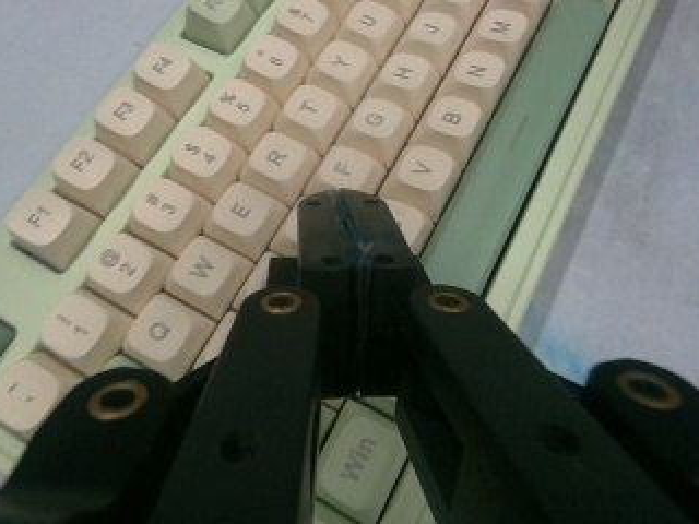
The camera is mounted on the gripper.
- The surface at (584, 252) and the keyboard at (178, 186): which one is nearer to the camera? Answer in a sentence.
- Between the keyboard at (178, 186) and the surface at (584, 252), the nearer to the camera turns out to be the keyboard at (178, 186).
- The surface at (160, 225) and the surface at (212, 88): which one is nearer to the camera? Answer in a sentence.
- Between the surface at (212, 88) and the surface at (160, 225), the nearer to the camera turns out to be the surface at (160, 225).
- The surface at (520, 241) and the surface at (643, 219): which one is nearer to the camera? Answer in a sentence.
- Between the surface at (643, 219) and the surface at (520, 241), the nearer to the camera turns out to be the surface at (520, 241).
